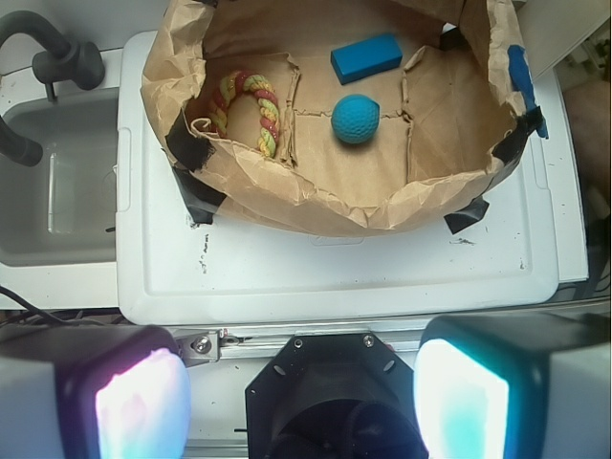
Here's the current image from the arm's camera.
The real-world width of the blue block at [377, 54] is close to 1.2 in.
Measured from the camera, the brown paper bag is 11.5 in away.
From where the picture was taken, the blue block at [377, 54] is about 11.3 in away.
